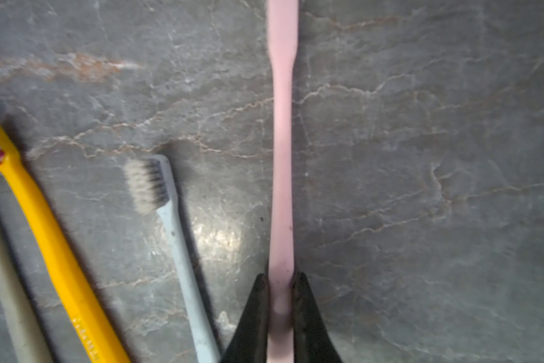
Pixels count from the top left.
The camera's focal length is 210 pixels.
> Please report the distance between the fingertips and the yellow toothbrush at x=87, y=319.
1) 38 cm 2) 24 cm 3) 15 cm 4) 9 cm
4)
